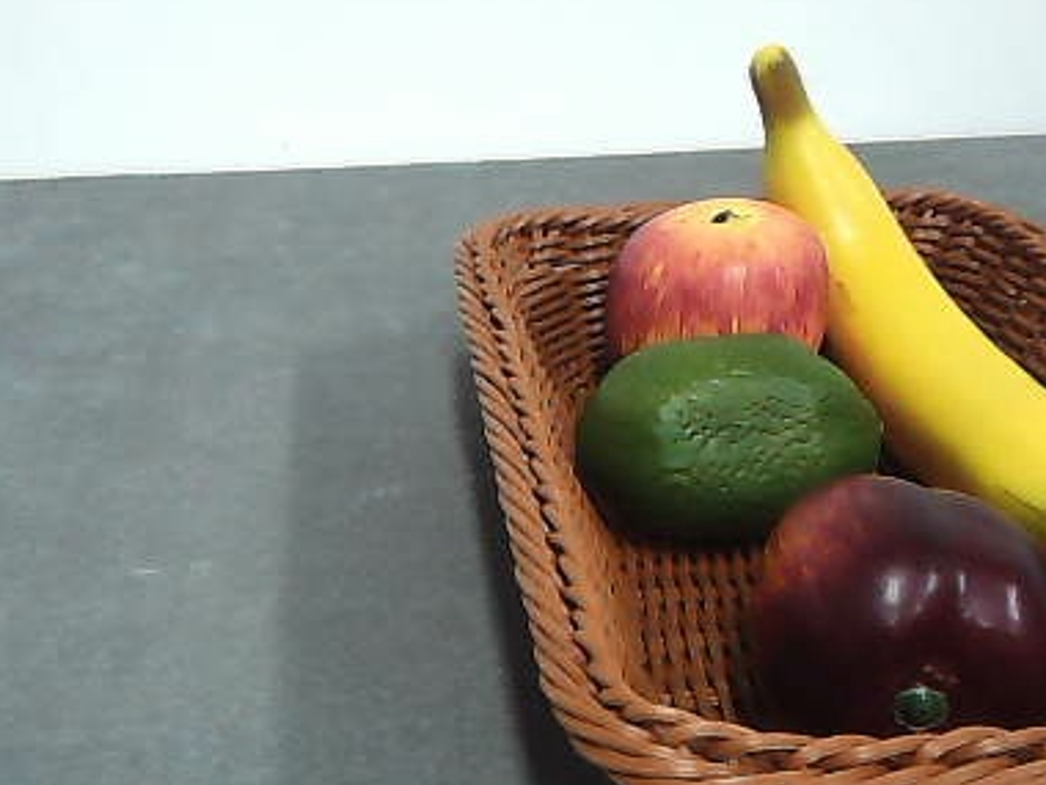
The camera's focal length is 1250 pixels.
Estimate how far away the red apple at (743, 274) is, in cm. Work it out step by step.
Actual span: about 6.6 cm
Opposite edges: (608, 278), (828, 272)
Span in pixels = sqrt((828 - 608)^2 + (278 - 272)^2) = 220 px
Distance = focal length * actual span / span in pixels = 1250 * 6.6 / 220 = 37.5 cm
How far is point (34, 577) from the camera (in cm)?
36.9
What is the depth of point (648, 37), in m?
0.675
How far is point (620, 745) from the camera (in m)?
0.215
